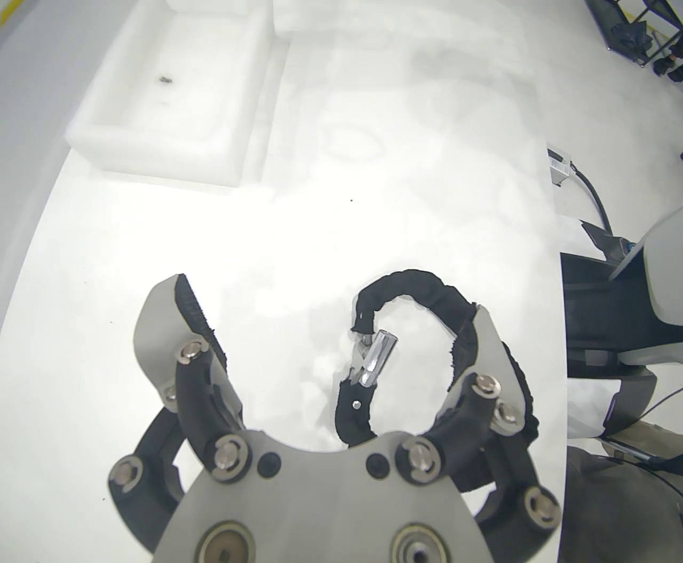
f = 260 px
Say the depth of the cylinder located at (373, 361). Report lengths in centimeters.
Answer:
22.2 centimeters
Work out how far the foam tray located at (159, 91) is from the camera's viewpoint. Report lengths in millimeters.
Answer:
277 millimeters
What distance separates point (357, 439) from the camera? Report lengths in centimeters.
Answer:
21.6 centimeters
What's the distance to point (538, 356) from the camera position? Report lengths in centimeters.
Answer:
27.2 centimeters
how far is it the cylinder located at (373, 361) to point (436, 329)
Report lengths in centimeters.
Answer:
9.1 centimeters
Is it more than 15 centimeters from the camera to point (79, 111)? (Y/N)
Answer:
Y
